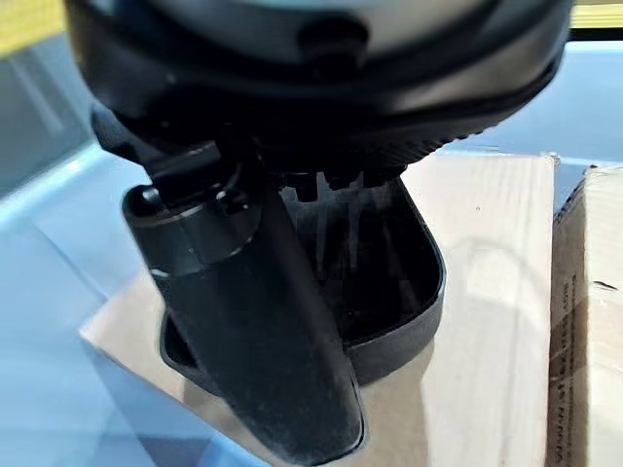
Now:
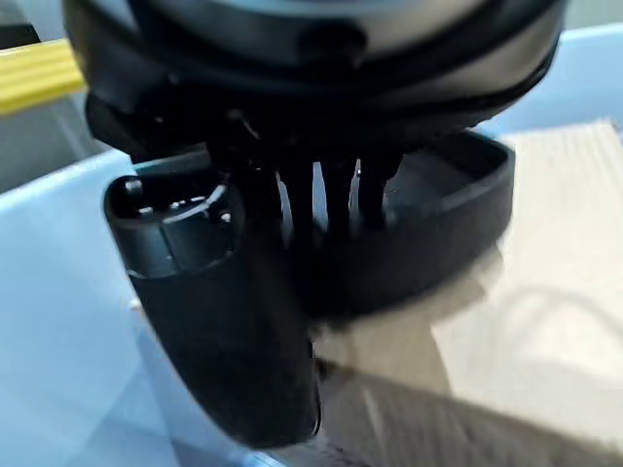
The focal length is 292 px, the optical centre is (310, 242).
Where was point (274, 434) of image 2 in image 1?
on the gripper
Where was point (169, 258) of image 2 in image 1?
on the gripper
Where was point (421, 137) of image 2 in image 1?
on the gripper
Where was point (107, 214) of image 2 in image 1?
on the gripper
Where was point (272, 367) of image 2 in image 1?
on the gripper
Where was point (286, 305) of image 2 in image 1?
on the gripper
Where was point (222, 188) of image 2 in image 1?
on the gripper
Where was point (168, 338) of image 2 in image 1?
on the gripper
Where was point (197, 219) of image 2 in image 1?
on the gripper
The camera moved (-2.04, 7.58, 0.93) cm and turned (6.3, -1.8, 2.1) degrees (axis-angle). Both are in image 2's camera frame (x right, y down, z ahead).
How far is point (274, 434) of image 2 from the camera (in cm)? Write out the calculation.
Match in image 1: it moves with the camera, so can't triangulate
Estimated depth: about 7.9 cm
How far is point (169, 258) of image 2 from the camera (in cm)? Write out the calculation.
Match in image 1: it moves with the camera, so can't triangulate
Estimated depth: about 5.4 cm
